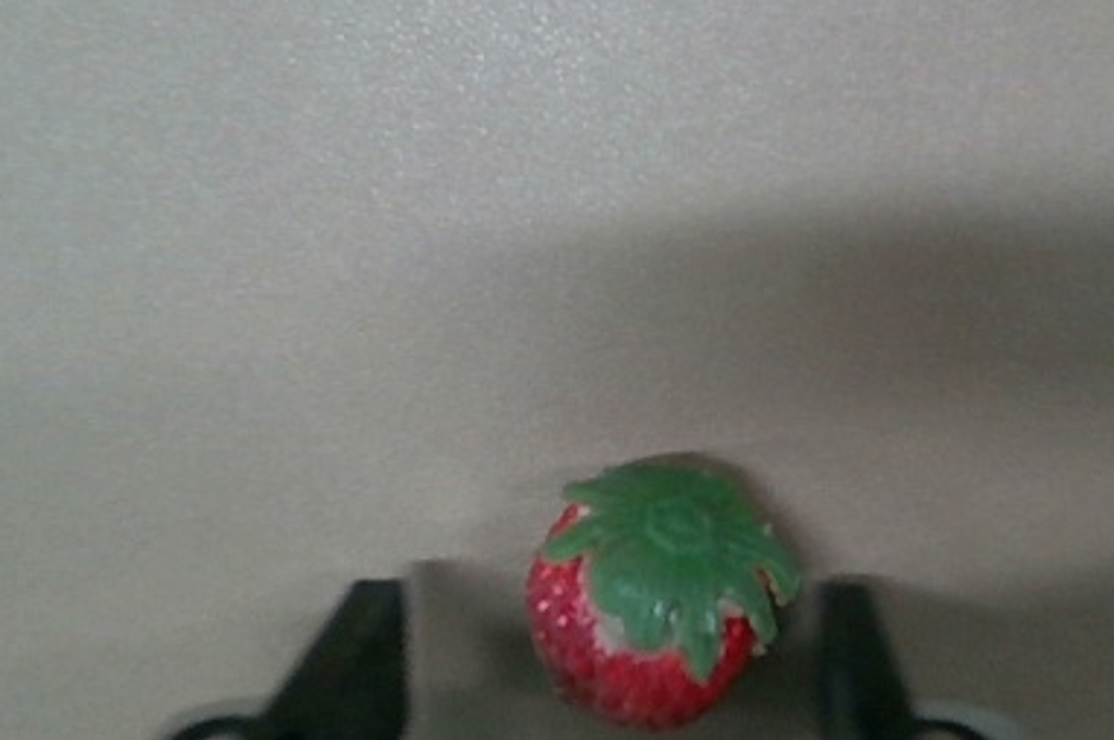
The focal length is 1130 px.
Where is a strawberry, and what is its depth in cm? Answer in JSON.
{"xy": [663, 592], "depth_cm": 13.5}
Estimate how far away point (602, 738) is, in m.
0.156
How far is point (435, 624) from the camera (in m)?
0.158
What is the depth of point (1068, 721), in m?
0.148
